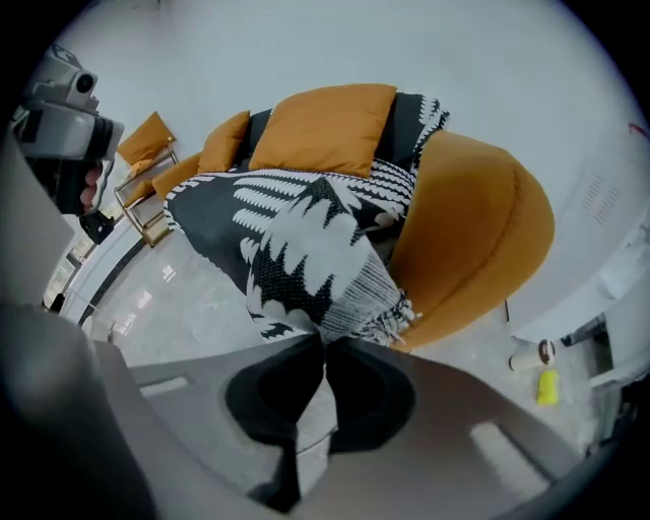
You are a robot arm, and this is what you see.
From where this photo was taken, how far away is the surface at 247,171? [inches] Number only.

22.9

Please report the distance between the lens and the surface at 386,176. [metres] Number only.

0.373

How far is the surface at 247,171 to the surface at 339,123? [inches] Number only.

17.7

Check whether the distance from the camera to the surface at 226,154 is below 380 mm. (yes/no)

no

